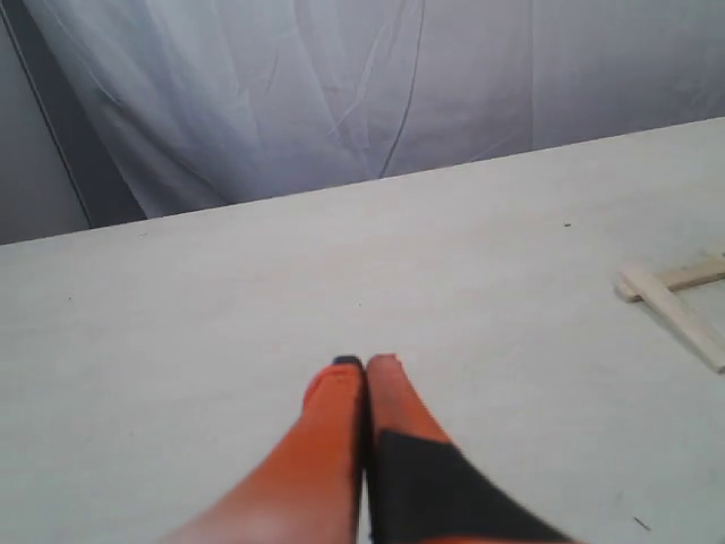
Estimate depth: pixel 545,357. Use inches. 15.3
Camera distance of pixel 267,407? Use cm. 38.0
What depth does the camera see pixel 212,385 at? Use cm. 40.6
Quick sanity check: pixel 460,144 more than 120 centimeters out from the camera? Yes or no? no
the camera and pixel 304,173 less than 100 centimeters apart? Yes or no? yes
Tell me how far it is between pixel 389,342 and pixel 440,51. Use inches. 18.9
